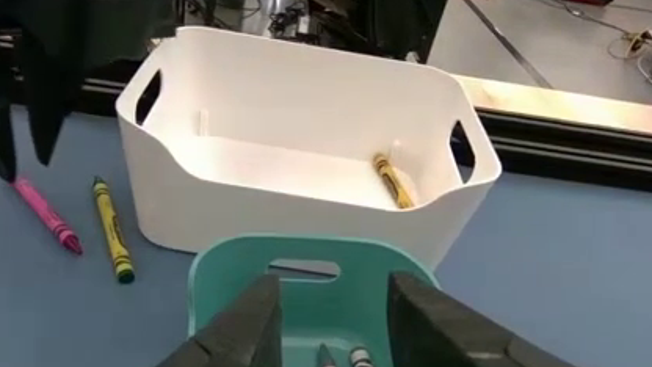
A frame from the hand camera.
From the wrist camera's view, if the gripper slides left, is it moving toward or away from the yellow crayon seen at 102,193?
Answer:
toward
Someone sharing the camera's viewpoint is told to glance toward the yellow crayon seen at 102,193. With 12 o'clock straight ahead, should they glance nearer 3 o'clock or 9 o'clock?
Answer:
9 o'clock
